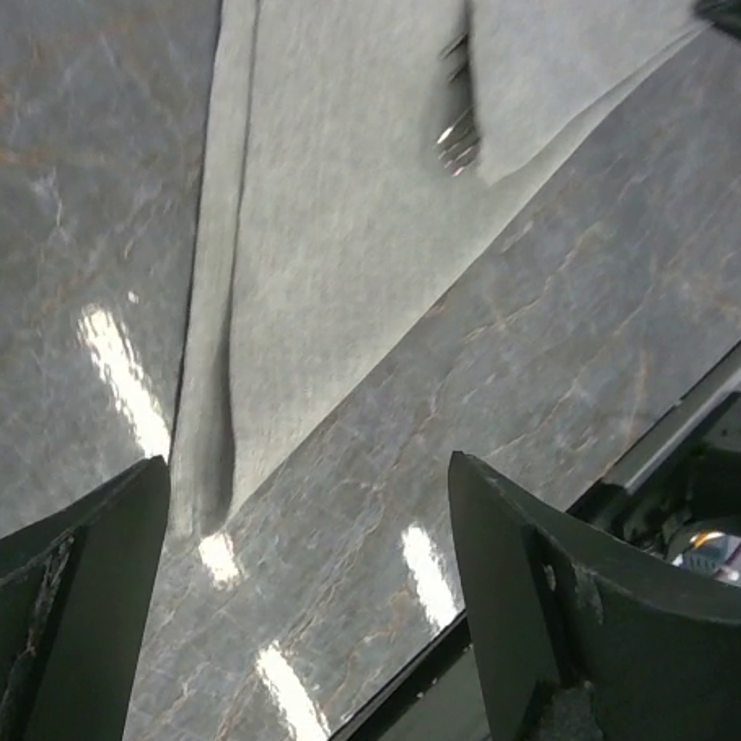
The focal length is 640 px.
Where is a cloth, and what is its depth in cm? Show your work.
Position in the image: (339, 227)
Endpoints: (214, 73), (444, 292)
Apparent span = √((444 − 214)² + (292 − 73)²) = 318 px
Actual span ≈ 15.3 cm
Depth = focal length × actual span / apparent span = 640 × 15.3 / 318 = 30.8 cm
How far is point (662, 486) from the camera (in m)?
0.463
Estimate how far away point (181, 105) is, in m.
0.248
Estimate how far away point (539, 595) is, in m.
0.089
